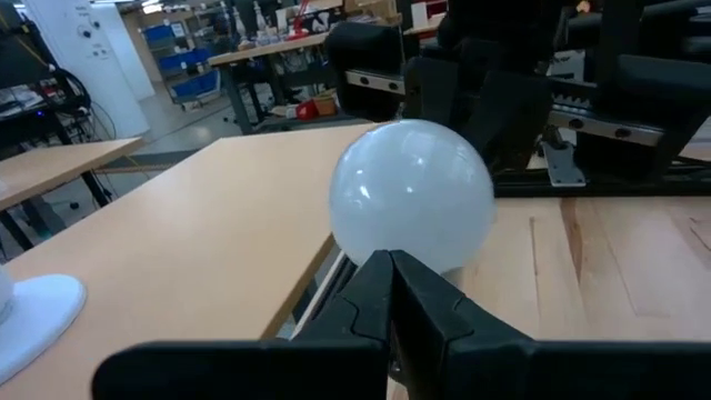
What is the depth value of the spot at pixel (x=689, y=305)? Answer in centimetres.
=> 37.4
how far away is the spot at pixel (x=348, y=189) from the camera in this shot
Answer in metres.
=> 0.135
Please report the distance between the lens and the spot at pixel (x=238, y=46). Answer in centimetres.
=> 262.3
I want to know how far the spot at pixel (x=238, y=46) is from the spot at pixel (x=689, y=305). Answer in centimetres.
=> 285.6
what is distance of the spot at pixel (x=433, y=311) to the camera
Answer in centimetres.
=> 6.7
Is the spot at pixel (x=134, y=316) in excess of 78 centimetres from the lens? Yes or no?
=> no
